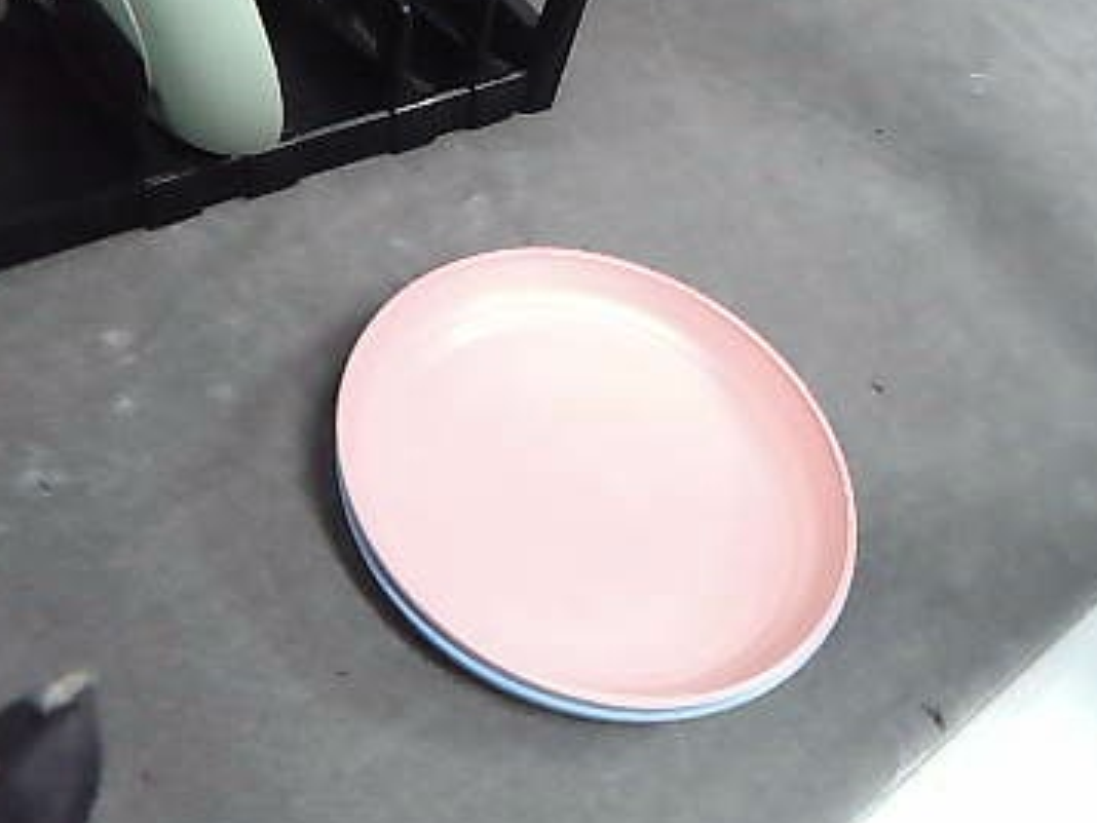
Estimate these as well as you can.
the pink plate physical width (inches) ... 8.0
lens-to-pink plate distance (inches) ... 21.4
